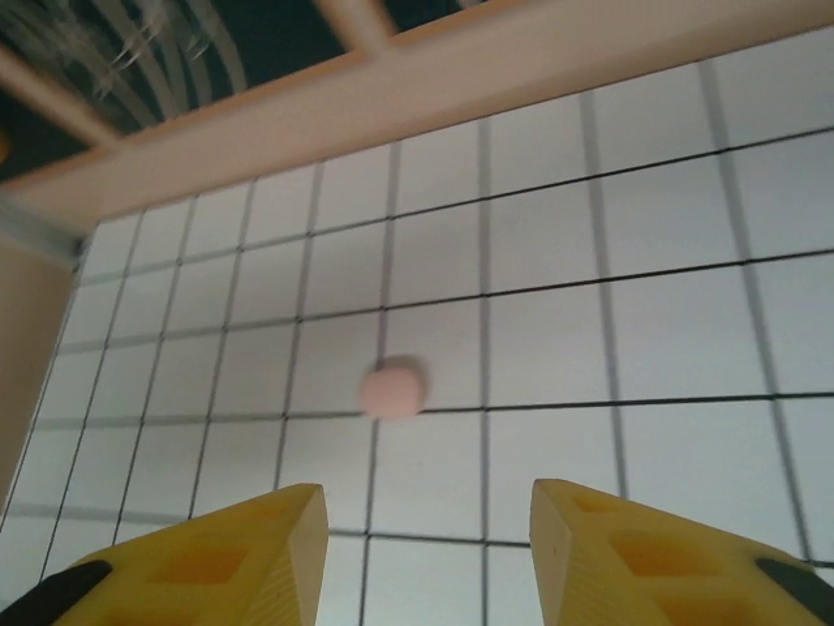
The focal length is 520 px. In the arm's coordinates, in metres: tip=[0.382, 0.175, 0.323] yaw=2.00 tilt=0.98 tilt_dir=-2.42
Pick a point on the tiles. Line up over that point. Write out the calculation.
Tiles: pixel (560, 235)
Where the gripper would land: (612, 548)
Error right in the image ~ 0.002 m
Error up in the image ~ 0.248 m
Image right, in the arm's axes = (cos(yaw), sin(yaw)) = (cos(2.00), sin(2.00)) = (-0.416, 0.909)
Image up, in the arm's axes = (-sin(yaw), cos(yaw)) = (-0.909, -0.416)
Move = error right * image right + error up * image up = 0.002 * (-0.416, 0.909) + 0.248 * (-0.909, -0.416) = (-0.226, -0.101) m
Target = tip + move = (0.382, 0.175) + (-0.226, -0.101) = (0.156, 0.074) m
Length of the move = sqrt((-0.226)**2 + (-0.101)**2) = 0.248 m
Lined up to begin with (within 0.02 m)? 0.248 >= 0.02, so no
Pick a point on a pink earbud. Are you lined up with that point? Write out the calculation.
Pink earbud: pixel (392, 386)
Where the gripper would land: (612, 548)
Error right in the image ~ -0.151 m
Error up in the image ~ 0.129 m
Image right, in the arm's axes = (cos(yaw), sin(yaw)) = (cos(2.00), sin(2.00)) = (-0.416, 0.909)
Image up, in the arm's axes = (-sin(yaw), cos(yaw)) = (-0.909, -0.416)
Move = error right * image right + error up * image up = -0.151 * (-0.416, 0.909) + 0.129 * (-0.909, -0.416) = (-0.054, -0.191) m
Target = tip + move = (0.382, 0.175) + (-0.054, -0.191) = (0.328, -0.016) m
Length of the move = sqrt((-0.054)**2 + (-0.191)**2) = 0.198 m
Lined up (within 0.02 m)? 0.198 >= 0.02, so no
